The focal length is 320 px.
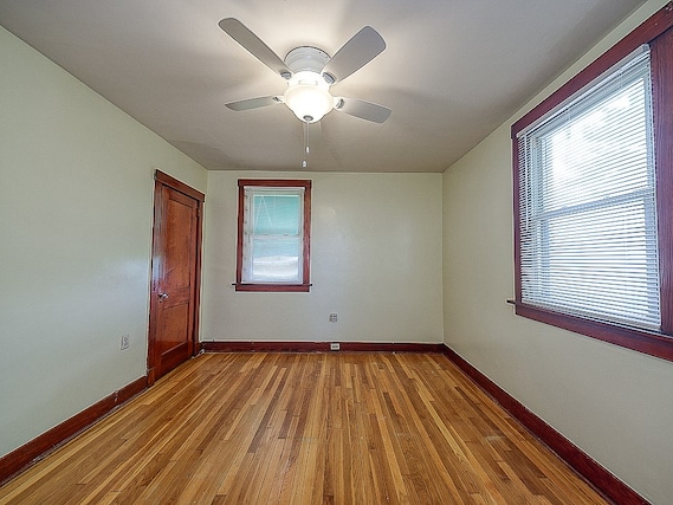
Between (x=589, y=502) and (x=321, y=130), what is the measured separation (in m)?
3.17

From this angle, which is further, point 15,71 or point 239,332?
point 239,332

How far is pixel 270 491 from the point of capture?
5.65 ft

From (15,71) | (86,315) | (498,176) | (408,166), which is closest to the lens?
(15,71)

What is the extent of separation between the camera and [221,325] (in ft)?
14.4

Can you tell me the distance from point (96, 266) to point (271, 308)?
2233 mm

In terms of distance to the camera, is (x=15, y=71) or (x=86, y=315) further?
(x=86, y=315)

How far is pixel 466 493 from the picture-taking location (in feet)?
5.60

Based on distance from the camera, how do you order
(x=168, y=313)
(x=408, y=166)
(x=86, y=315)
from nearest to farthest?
(x=86, y=315) → (x=168, y=313) → (x=408, y=166)

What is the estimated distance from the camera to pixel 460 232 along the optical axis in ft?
12.6

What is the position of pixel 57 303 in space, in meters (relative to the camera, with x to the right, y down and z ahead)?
(-1.86, 0.34, 2.15)

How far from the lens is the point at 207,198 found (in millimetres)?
4451

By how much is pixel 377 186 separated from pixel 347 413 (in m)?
2.98

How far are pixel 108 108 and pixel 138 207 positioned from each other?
85 centimetres

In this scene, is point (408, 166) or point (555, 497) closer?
point (555, 497)

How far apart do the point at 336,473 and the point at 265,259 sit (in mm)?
3057

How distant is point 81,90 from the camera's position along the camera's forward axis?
7.59 feet

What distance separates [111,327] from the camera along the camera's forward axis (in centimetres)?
268

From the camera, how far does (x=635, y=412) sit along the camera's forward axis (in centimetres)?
158

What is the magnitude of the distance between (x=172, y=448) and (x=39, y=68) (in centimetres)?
254

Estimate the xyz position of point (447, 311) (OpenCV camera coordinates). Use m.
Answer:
(1.46, 0.78, 4.25)

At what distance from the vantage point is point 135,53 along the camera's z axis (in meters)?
1.96

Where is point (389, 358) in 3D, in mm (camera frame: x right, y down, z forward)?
(673, 1349, 4093)
